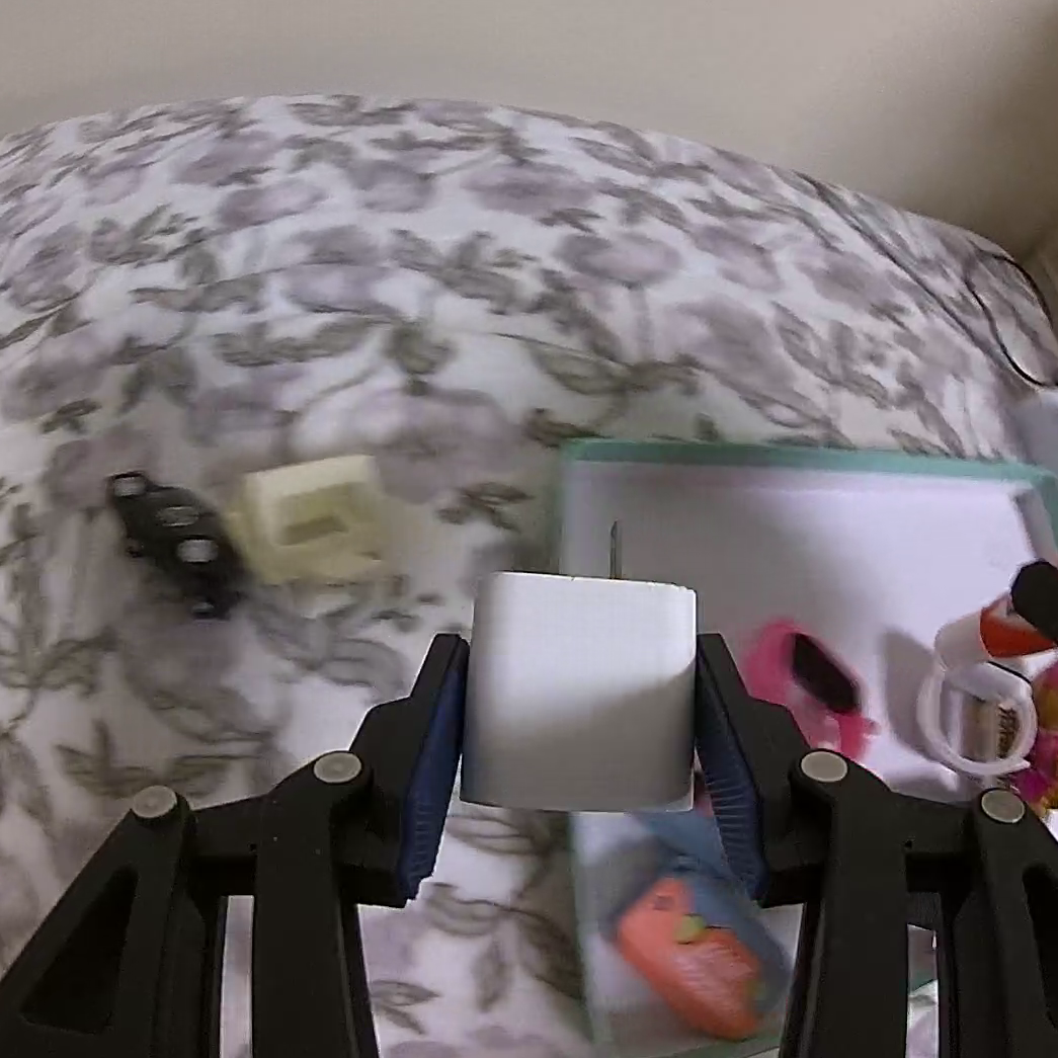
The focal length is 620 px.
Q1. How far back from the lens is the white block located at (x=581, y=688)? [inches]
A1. approximately 4.1 in

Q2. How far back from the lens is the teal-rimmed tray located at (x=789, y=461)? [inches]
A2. approximately 10.0 in

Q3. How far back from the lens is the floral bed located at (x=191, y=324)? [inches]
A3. approximately 10.1 in

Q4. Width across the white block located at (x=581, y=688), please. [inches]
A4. approximately 1.6 in

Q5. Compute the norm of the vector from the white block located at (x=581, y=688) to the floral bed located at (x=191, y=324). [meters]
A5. approximately 0.268 m

